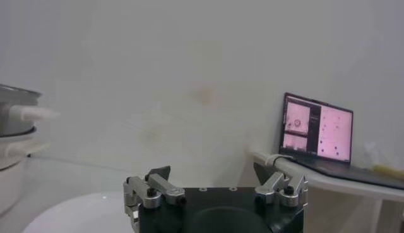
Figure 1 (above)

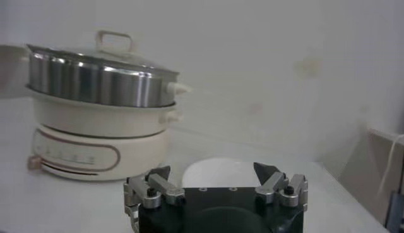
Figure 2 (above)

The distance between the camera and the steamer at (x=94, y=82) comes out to 331 mm.
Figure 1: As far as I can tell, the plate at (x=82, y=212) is 401 mm from the camera.
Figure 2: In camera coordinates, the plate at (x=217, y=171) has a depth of 492 mm.
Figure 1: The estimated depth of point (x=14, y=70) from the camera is 655 mm.
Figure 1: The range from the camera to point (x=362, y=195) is 512 mm.
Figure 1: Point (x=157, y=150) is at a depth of 756 mm.
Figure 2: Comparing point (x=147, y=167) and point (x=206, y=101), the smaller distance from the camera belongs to point (x=147, y=167).
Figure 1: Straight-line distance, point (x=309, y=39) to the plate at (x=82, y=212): 987 mm.
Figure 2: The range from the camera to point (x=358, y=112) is 721 mm.
